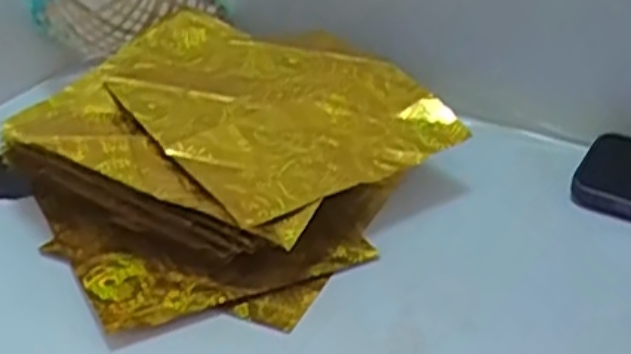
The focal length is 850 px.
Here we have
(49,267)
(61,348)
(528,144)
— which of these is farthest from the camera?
(528,144)

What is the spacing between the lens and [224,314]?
1.270ft

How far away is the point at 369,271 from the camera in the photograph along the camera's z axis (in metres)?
0.419

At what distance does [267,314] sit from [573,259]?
0.154 m

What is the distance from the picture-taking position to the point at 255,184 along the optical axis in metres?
0.413

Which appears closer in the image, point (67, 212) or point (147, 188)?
point (147, 188)

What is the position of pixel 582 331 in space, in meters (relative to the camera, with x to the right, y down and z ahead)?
(0.125, 0.072, 0.393)

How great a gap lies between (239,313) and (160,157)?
88 millimetres

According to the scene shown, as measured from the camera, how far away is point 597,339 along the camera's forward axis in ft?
1.284

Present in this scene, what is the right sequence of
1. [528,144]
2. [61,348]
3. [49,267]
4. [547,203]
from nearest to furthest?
[61,348], [49,267], [547,203], [528,144]

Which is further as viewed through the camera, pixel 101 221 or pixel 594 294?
pixel 101 221

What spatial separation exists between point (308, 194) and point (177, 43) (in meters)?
0.147

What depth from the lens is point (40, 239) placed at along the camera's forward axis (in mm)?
438

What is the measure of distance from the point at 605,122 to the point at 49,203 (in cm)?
37.8

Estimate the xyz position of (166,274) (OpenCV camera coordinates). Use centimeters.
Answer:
(-7.0, 4.6, 40.9)

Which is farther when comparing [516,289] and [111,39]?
[111,39]

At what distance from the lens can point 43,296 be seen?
15.76 inches

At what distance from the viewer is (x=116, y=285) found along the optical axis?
402mm

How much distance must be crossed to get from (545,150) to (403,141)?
114mm

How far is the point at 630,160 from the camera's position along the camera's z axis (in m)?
0.486

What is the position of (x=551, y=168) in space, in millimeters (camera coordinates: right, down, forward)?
(138, -5, 493)

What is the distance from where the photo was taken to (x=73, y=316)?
38.6cm

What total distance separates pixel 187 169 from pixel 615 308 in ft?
0.706
